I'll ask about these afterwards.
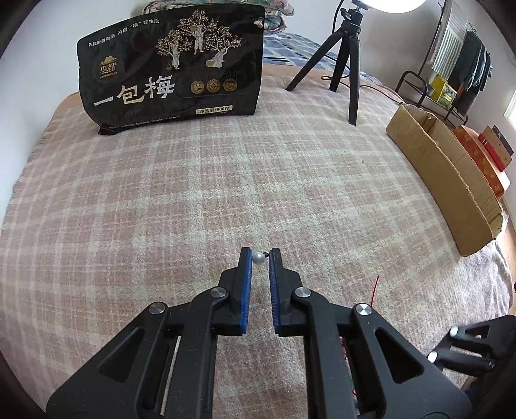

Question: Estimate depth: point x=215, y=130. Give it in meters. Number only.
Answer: 0.220

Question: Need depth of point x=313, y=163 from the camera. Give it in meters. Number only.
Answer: 0.206

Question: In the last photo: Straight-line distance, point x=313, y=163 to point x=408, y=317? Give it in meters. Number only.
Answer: 0.187

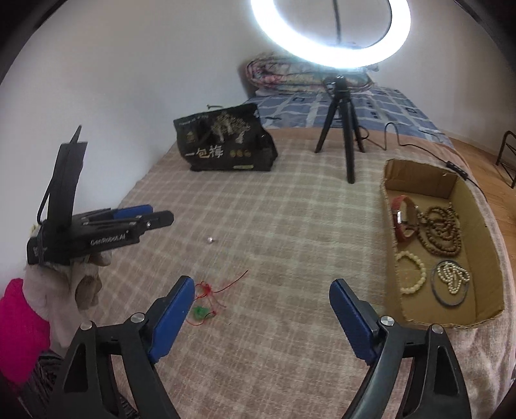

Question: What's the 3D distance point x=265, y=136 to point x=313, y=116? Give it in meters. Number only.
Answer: 0.396

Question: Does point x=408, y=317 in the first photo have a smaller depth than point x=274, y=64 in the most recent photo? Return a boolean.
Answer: true

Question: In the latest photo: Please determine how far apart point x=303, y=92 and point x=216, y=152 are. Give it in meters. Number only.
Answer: 0.844

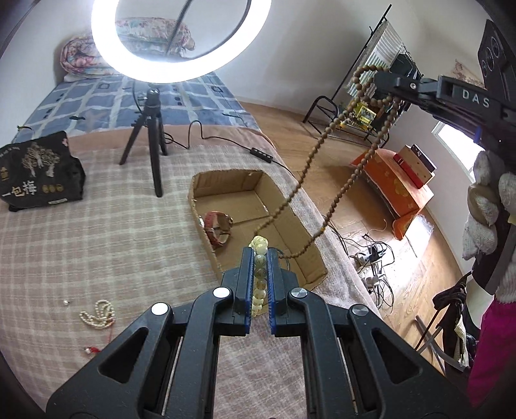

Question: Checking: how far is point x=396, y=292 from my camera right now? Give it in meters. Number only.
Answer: 0.885

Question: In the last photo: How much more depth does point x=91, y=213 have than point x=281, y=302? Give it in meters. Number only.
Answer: 0.193

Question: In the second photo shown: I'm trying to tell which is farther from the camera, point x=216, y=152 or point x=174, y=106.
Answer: point x=174, y=106

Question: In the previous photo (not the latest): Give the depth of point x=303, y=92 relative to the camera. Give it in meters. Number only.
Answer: 0.934

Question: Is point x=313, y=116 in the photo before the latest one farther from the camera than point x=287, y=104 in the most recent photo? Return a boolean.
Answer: false

